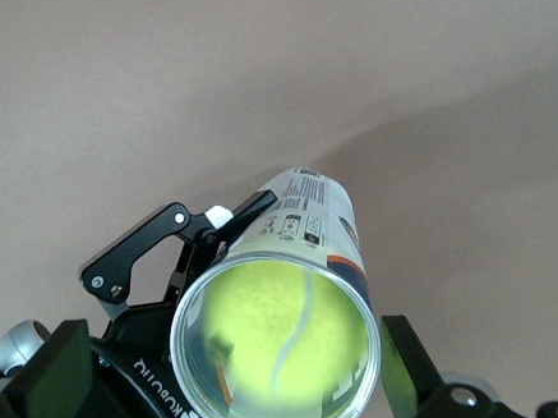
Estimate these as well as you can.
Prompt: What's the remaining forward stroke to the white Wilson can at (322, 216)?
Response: 4.8 cm ahead.

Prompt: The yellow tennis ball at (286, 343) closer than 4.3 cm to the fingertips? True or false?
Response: true

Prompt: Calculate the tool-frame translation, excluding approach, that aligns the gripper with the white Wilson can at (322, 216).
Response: Move 3.4 cm right and 2.5 cm up.

